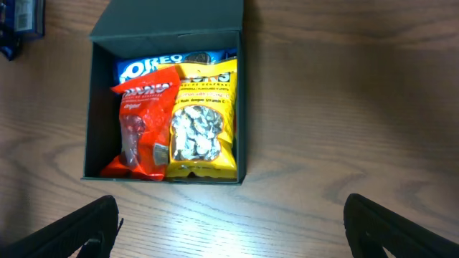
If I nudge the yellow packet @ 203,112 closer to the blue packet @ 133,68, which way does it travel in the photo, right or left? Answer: left
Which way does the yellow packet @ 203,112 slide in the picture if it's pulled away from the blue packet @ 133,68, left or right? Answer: right
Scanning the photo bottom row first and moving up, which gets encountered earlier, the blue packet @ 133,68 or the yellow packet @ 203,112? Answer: the yellow packet
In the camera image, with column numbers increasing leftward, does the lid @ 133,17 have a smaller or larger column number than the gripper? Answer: larger
